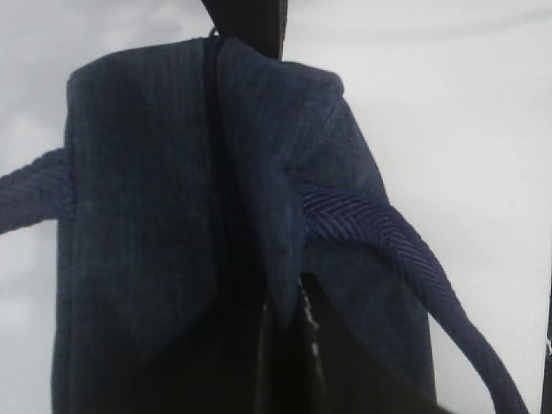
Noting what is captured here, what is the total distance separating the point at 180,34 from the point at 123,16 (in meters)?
0.056

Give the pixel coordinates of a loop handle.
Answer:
(388,241)

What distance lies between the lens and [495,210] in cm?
23.7

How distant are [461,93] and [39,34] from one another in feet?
1.071

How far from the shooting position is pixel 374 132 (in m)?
0.264

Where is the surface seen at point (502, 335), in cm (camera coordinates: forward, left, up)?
(21.8, -11.5, -7.3)

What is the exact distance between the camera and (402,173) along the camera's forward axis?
25.3cm

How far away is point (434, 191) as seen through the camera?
0.246m

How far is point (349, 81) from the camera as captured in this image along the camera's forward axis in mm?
278

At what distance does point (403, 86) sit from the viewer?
0.270 metres

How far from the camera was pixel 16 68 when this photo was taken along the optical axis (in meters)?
0.343

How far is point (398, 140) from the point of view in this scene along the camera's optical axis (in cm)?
26.0

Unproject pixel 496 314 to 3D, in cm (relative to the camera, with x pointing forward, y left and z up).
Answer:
(22.1, -11.4, -6.3)

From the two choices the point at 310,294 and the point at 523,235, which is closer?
the point at 310,294

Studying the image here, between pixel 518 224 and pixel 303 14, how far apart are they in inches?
7.64

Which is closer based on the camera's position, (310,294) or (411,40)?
(310,294)

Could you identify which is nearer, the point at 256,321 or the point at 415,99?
the point at 256,321

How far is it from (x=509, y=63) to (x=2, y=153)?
1.175 feet
